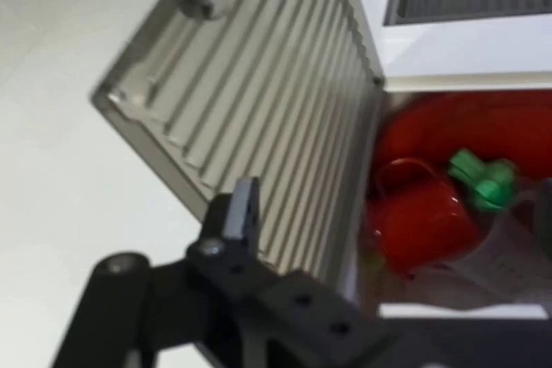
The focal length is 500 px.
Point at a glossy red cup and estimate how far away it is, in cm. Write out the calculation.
Pixel: (423, 225)
Opposite edges: (385, 164), (441, 259)
Span in the image = √((441 − 385)² + (259 − 164)²) = 110 px
True span ≈ 10.6 cm
Distance = focal length × true span / span in the image = 500 × 10.6 / 110 = 48.2 cm
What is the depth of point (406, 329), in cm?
8.8
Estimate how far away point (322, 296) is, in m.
0.093
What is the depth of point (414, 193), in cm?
47.1
